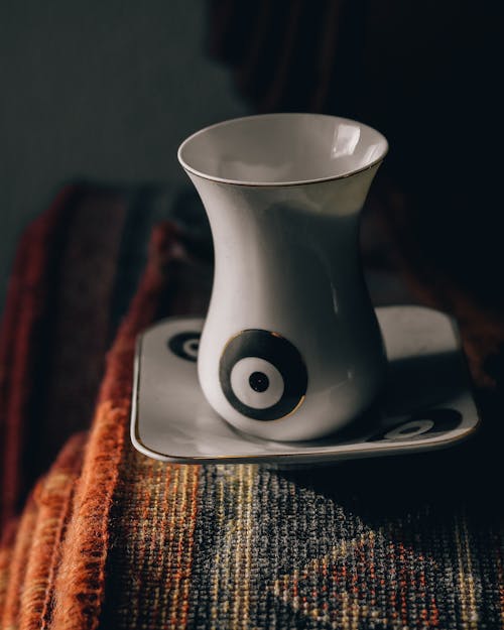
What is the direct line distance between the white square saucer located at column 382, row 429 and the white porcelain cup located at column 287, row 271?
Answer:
5.8 cm
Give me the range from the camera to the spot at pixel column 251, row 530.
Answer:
33.1 cm
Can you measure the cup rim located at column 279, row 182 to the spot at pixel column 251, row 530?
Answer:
10.6 cm
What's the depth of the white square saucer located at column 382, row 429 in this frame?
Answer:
33.5 cm
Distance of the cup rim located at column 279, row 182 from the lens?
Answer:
30.7 cm
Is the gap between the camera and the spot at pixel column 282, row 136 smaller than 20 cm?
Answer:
No
